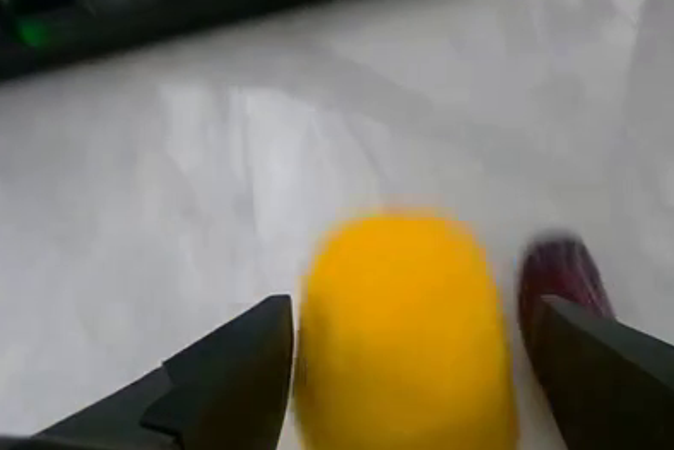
**How much left-right adjustment before the fingers are lined up with the orange-yellow fruit at <406, 368>?**
left: 0.4cm

